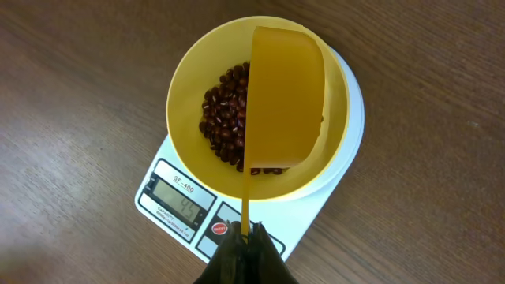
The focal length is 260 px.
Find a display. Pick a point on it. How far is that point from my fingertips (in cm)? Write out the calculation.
Where the fingertips would meet: at (249, 235), depth ≈ 9.5 cm
Display: at (166, 192), depth ≈ 24.4 cm
Forward = object depth − fingertip depth = 24.4 − 9.5 = 14.9 cm
Right of the fingertips ≈ -8.0 cm
Down from the fingertips ≈ 1.4 cm
Distance = √(forward² + right² + down²) = √(14.9² + (-8.0)² + 1.4²) = 17.0 cm
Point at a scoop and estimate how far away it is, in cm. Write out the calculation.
Pixel: (286, 72)
Edge pixels: (246, 130), (318, 135)
Size in the image = √((318 − 246)² + (135 − 130)²) = 72 px
True size ≈ 2.9 cm
Depth = focal length × true size / size in the image = 260 × 2.9 / 72 = 10.5 cm
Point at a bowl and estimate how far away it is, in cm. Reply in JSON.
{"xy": [222, 50], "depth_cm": 18.8}
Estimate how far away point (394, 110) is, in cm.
22.5
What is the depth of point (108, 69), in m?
0.285
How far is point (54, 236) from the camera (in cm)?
29.0
